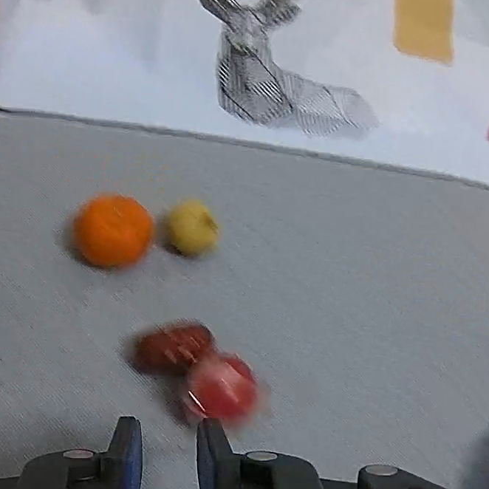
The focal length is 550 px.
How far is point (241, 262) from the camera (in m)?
0.283
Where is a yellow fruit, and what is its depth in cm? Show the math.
Position in the image: (192, 226)
Opposite edges: (178, 203), (201, 256)
Size in the image = √((201 − 178)² + (256 − 203)²) = 58 px
Actual size ≈ 2.8 cm
Depth = focal length × actual size / size in the image = 550 × 2.8 / 58 = 26.6 cm
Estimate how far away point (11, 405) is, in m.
0.215
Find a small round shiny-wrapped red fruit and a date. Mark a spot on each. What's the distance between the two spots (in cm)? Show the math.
Small round shiny-wrapped red fruit: at (220, 386), depth ≈ 21.1 cm
Date: at (172, 349), depth ≈ 22.4 cm
Offset in the image plane ≈ 2.3 cm
Depth offset = 22.4 − 21.1 = 1.3 cm
Straight-line distance = √(offset in the image plane² + depth offset²) = √(2.3² + 1.3²) = 2.6 cm
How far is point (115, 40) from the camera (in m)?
0.379
